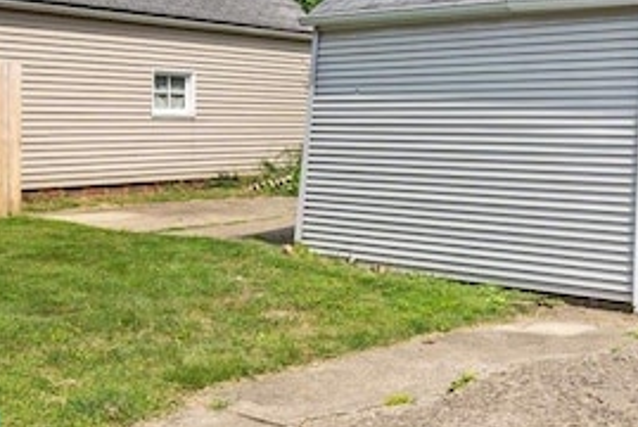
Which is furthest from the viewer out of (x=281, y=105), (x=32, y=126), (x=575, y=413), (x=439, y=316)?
(x=281, y=105)

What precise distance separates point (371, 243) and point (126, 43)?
808cm

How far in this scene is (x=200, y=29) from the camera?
1575 centimetres

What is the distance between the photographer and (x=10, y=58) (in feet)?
44.7

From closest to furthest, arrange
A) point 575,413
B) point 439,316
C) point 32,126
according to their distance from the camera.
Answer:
point 575,413 → point 439,316 → point 32,126

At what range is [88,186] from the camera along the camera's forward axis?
1452cm

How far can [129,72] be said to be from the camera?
14.9m

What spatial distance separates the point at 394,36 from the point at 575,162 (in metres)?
2.24

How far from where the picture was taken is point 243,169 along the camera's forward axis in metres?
16.7

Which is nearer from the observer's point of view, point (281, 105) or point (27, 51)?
point (27, 51)

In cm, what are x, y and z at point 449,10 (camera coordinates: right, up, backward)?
(111, 173, -726)

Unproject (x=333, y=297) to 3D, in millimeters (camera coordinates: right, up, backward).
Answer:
(133, -639, -6938)

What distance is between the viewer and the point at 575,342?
5596 millimetres

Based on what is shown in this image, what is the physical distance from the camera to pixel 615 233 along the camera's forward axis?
21.2 ft

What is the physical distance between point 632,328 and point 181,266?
3.97m

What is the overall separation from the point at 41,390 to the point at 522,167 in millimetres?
3979

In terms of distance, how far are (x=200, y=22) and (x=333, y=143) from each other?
25.3ft

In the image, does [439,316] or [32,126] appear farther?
[32,126]

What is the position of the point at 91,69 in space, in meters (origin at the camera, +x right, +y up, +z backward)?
(-3.54, 2.31, -14.46)

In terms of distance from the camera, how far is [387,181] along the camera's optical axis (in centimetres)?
816

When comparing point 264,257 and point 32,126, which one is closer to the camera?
point 264,257

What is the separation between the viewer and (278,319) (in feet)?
20.7

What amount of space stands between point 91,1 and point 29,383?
1054 centimetres
